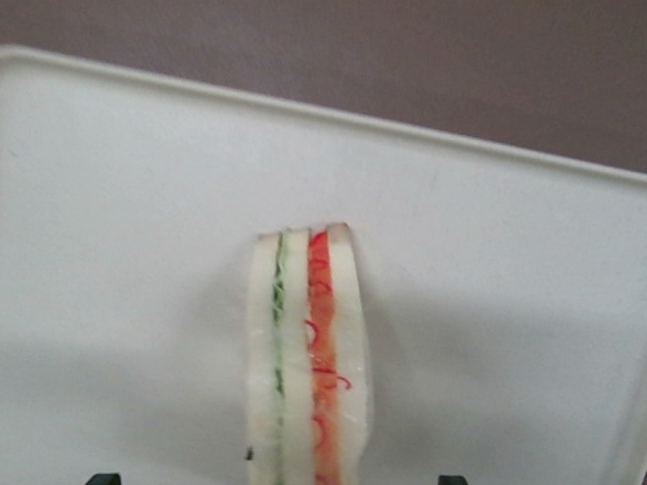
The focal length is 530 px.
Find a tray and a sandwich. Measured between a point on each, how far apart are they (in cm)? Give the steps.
Tray: at (88, 250), depth ≈ 27.3 cm
Sandwich: at (309, 389), depth ≈ 22.3 cm
Offset across the image ≈ 13.1 cm
Depth offset = 27.3 − 22.3 = 5.0 cm
Straight-line distance = √(offset across the image² + depth offset²) = √(13.1² + 5.0²) = 14.0 cm
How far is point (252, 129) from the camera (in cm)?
25.9
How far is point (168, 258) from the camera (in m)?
0.273
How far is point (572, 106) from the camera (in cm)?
25.6
